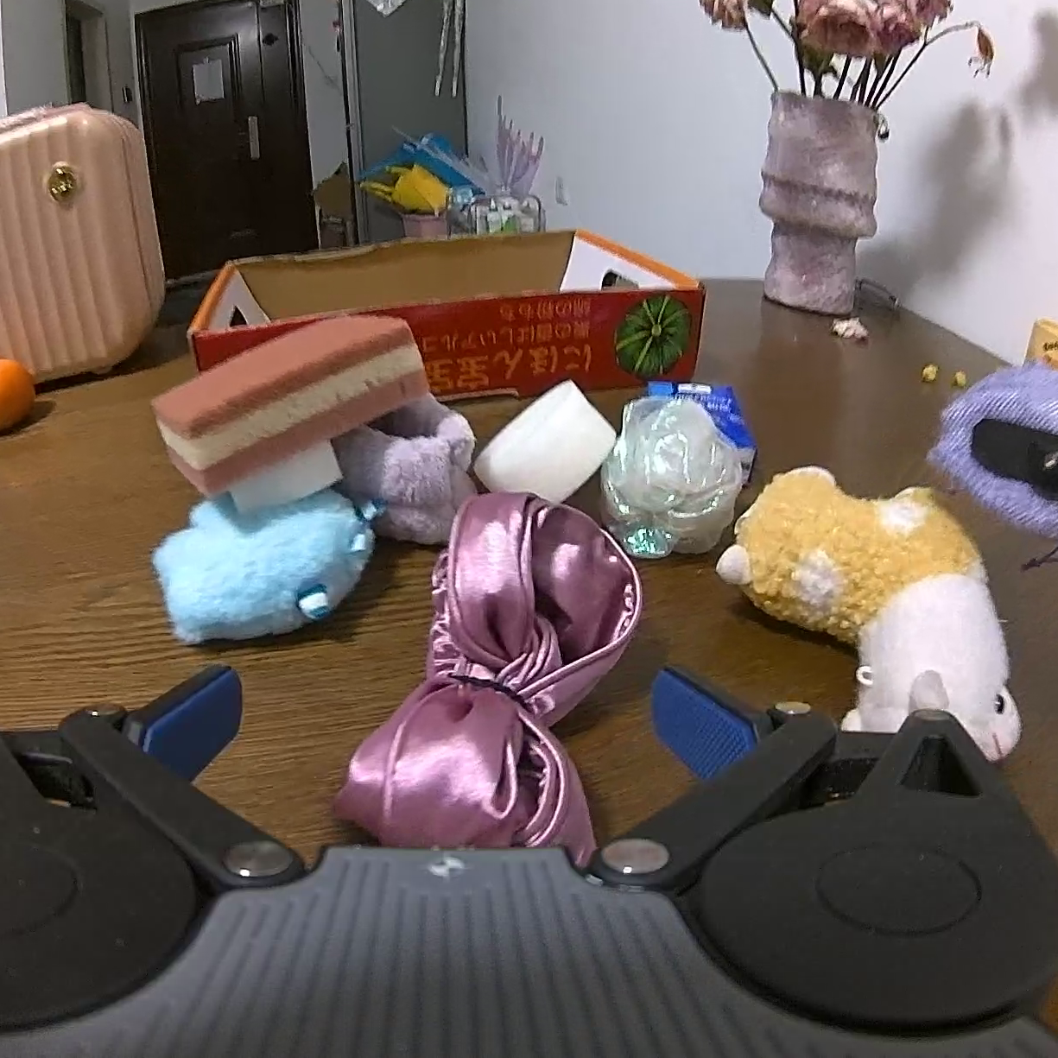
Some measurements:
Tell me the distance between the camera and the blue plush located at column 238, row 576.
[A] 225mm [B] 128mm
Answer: A
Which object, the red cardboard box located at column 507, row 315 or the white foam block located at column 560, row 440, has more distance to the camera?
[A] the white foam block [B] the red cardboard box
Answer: B
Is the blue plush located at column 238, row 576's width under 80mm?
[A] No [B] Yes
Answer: B
